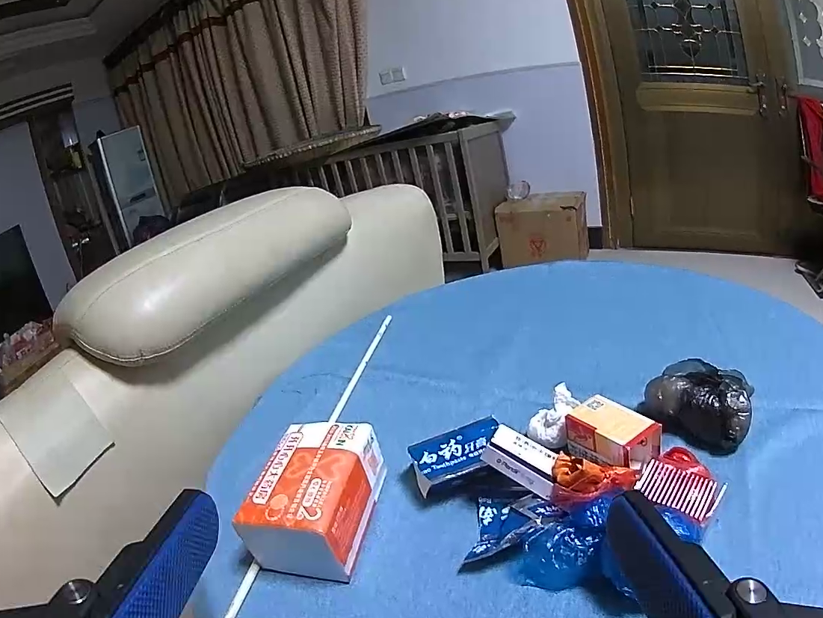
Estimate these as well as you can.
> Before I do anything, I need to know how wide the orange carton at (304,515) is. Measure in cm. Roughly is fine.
11 centimetres
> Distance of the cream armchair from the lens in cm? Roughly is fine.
55 centimetres
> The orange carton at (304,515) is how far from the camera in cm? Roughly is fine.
35 centimetres
